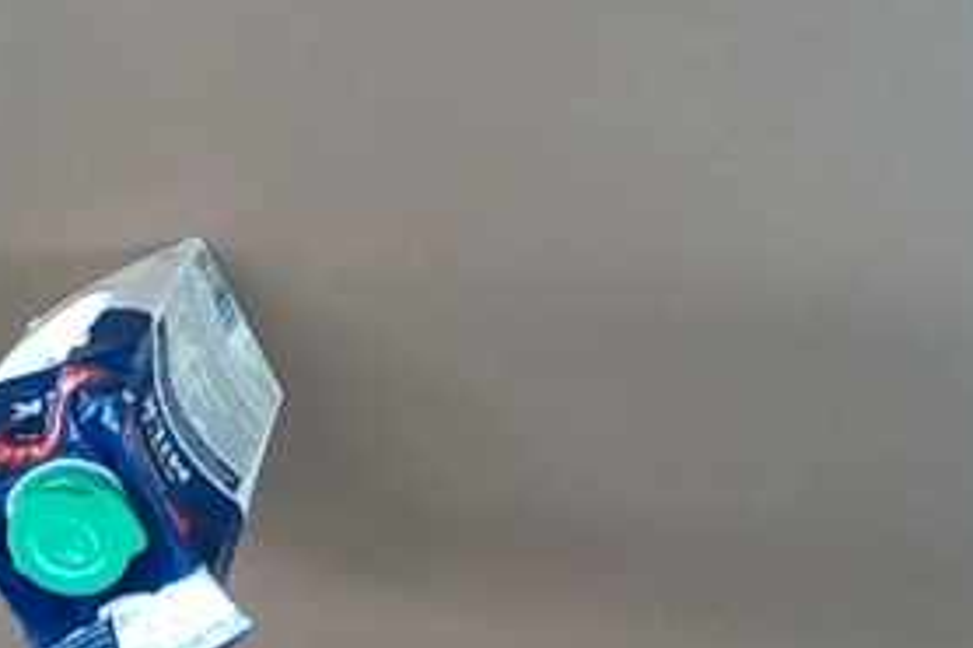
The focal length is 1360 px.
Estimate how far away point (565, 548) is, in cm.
54.7
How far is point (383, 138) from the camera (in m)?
0.490
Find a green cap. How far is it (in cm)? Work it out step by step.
Position in the image: (78, 537)
Opposite edges: (40, 467), (101, 589)
Span in the image = √((101 − 40)² + (589 − 467)²) = 136 px
True span ≈ 3.5 cm
Depth = focal length × true span ÷ span in the image = 1360 × 3.5 ÷ 136 = 35.0 cm
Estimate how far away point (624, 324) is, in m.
0.516
